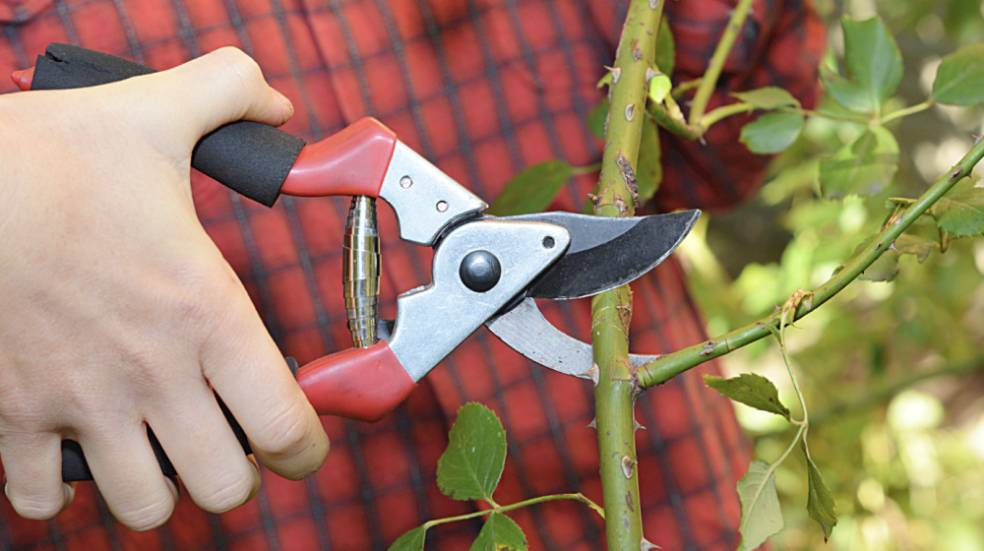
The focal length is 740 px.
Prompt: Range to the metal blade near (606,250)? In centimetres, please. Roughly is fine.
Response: Approximately 22 centimetres.

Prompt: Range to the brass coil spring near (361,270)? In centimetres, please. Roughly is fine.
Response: Approximately 22 centimetres.

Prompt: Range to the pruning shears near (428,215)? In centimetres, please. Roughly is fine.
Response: Approximately 22 centimetres.

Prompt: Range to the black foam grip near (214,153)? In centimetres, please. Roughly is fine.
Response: Approximately 20 centimetres.

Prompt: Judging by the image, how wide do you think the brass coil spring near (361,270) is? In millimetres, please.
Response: Close to 11 millimetres.

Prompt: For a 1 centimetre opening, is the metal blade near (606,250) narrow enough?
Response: no

